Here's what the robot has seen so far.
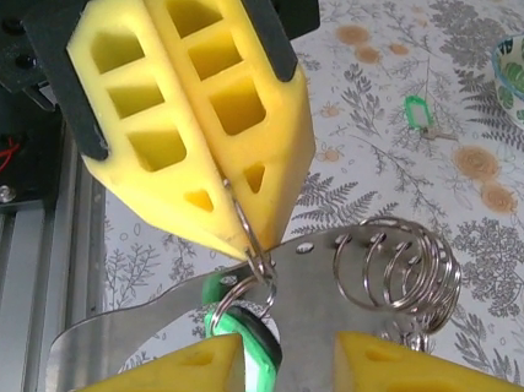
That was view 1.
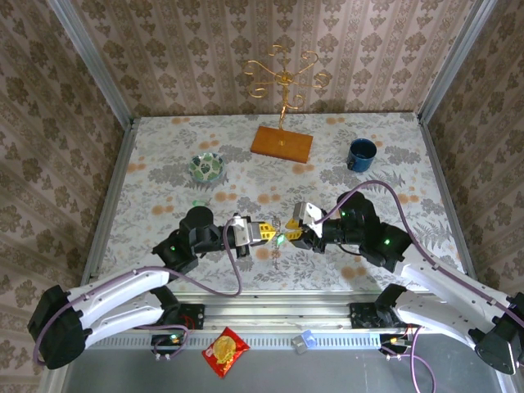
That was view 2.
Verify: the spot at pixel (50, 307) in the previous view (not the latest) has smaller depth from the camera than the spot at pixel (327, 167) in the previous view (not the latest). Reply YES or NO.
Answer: YES
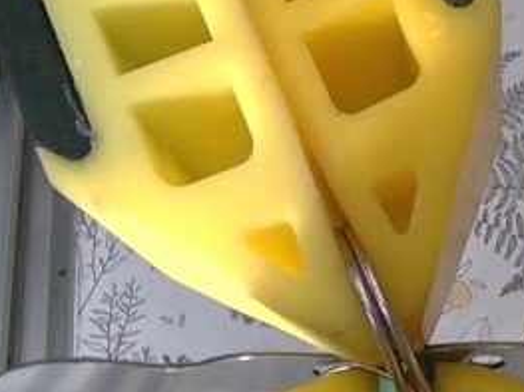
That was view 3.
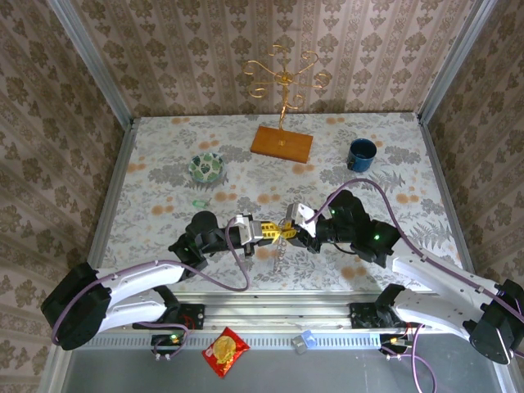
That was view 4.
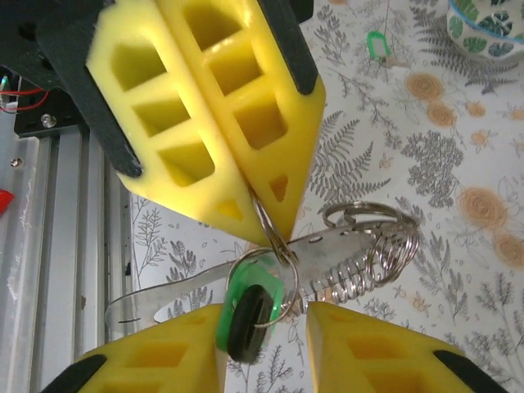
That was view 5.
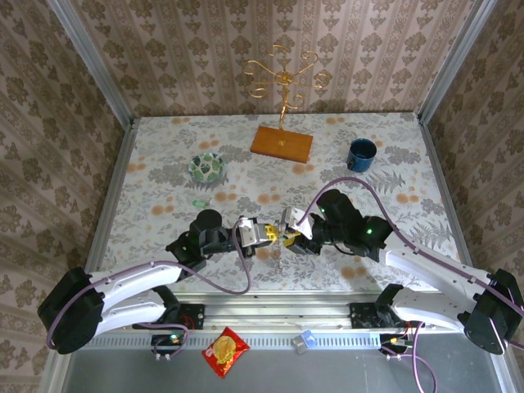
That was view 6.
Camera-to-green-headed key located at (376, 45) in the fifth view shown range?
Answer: 37.7cm
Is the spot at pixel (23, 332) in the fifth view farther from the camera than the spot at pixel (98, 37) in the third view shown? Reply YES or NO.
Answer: YES
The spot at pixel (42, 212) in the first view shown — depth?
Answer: 38.6cm
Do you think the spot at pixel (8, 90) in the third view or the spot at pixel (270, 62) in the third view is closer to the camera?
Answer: The spot at pixel (270, 62) in the third view
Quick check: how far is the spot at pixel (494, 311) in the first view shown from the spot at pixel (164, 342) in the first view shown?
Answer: 22.8cm
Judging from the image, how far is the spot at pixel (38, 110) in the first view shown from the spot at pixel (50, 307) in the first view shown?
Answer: 16.7cm
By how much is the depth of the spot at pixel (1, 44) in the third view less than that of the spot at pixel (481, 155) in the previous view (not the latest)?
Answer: 22.4cm
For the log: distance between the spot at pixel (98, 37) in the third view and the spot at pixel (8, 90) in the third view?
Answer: 31.5cm
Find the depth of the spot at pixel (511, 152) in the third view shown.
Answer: 33.1cm
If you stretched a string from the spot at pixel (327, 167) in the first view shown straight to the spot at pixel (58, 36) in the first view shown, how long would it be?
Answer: 32.9cm
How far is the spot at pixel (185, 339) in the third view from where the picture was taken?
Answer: 30.8cm
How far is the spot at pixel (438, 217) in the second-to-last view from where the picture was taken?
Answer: 28.1cm
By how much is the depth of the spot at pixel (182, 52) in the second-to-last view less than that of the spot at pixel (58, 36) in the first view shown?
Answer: 3.5cm
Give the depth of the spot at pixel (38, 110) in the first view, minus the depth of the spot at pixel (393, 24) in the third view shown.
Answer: 32.4cm
